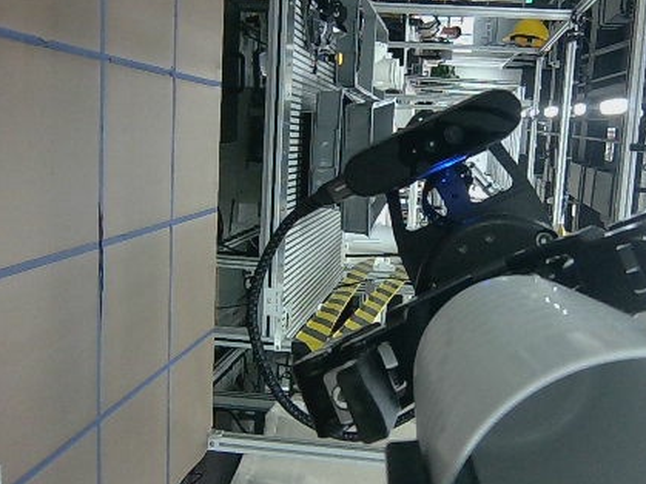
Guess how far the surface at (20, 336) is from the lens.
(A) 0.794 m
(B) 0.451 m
A
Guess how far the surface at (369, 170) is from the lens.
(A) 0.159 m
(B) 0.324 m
B
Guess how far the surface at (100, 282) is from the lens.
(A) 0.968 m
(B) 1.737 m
A
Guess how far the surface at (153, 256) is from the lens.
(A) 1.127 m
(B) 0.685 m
A
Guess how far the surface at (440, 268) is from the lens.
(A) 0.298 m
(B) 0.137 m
A
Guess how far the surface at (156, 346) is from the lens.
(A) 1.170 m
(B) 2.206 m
A
